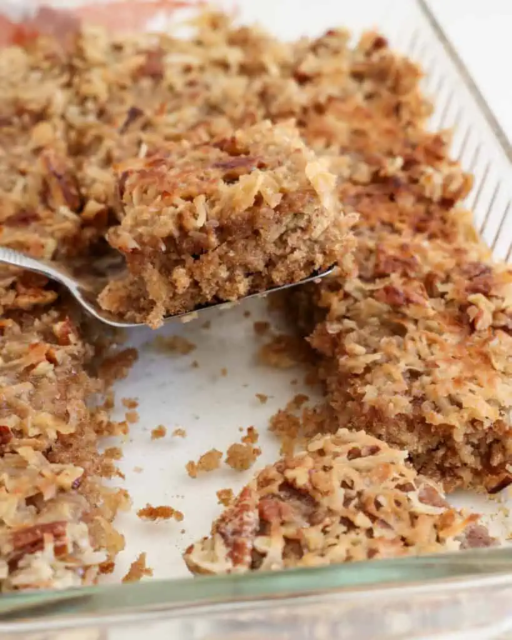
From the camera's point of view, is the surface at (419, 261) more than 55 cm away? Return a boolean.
False
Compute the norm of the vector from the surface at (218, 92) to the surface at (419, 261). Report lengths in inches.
The distance is about 3.8 in.
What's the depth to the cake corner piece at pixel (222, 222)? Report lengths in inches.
11.7 in, roughly.
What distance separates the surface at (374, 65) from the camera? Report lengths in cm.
I'd estimate 39.4 cm.
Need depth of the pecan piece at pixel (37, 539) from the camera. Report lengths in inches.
Roughly 10.1 in.
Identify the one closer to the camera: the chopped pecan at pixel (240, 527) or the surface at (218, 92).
Should be the chopped pecan at pixel (240, 527).
